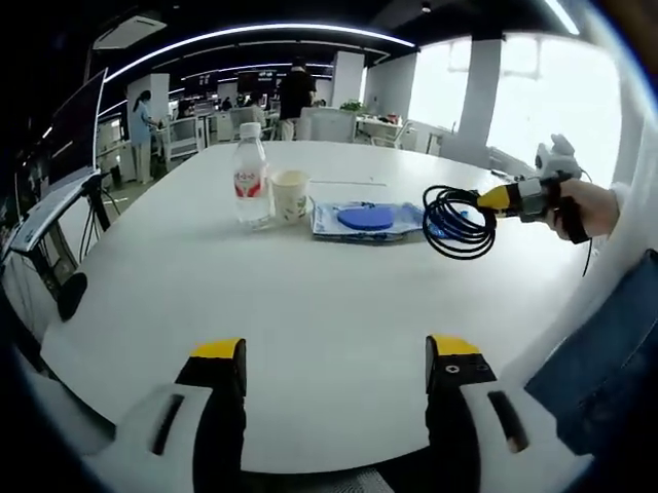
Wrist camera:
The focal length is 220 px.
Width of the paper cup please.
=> Approximately 5.4 centimeters
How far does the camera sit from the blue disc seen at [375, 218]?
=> Approximately 38.9 centimeters
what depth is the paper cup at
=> Approximately 34.4 centimeters
